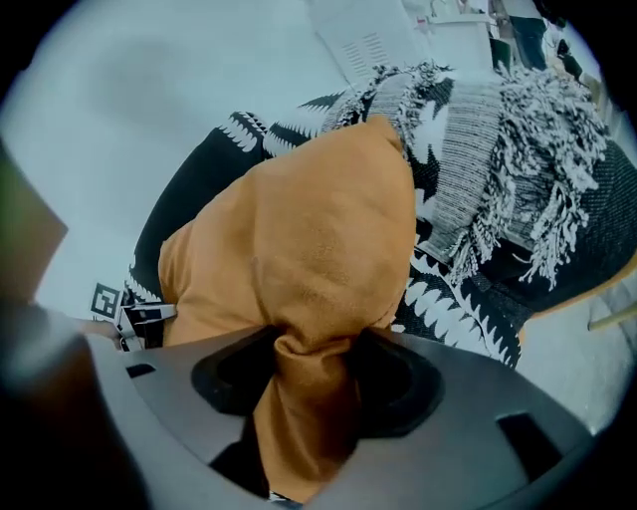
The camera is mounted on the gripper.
Query: How far away does the point at 343,200 sit from the point where this was shot, in centimetres?
Result: 8.4 centimetres
Query: What's the depth to the point at 449,328, in centimetres?
Result: 12.1 centimetres
Query: How far away does the point at 322,318 sit from the point where this was shot, in centimetres?
Result: 8.0 centimetres
